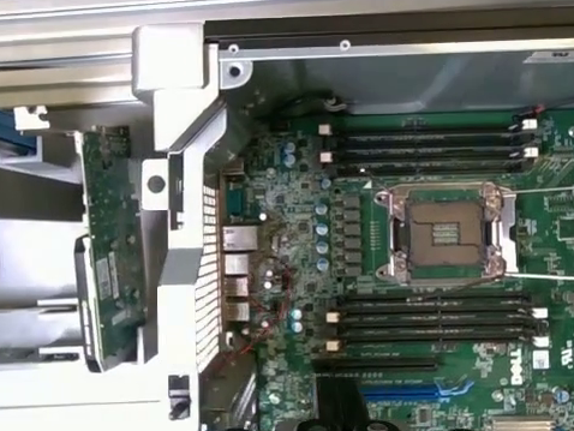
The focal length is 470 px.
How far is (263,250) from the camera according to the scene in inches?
14.21

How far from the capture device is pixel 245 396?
1.002 ft

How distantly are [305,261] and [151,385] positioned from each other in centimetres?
16.0

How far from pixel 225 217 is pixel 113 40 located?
18.4cm

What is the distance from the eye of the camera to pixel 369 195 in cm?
35.6

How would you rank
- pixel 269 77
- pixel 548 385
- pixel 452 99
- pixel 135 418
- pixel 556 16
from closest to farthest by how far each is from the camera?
pixel 556 16 < pixel 269 77 < pixel 452 99 < pixel 548 385 < pixel 135 418

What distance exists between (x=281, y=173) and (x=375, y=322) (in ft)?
0.434

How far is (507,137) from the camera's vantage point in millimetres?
347

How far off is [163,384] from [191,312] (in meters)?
0.034

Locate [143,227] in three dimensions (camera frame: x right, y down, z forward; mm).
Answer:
(-114, 10, 379)

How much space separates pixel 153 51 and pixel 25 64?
0.819 ft

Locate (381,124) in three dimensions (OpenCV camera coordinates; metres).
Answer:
(0.072, -0.069, 0.357)

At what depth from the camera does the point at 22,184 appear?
285 mm

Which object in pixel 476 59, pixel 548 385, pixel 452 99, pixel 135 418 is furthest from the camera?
pixel 135 418

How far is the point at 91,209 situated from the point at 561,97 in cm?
32.3

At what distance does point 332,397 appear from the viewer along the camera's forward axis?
0.432 feet

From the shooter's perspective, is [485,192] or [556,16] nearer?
[556,16]

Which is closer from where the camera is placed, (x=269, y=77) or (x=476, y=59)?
(x=476, y=59)

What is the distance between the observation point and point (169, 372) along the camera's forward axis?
0.209 m

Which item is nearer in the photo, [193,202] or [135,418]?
[193,202]

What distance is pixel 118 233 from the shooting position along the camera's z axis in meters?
0.331

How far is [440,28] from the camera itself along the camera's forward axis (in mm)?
205

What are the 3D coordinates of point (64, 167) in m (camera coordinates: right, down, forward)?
(-0.176, -0.038, 0.378)
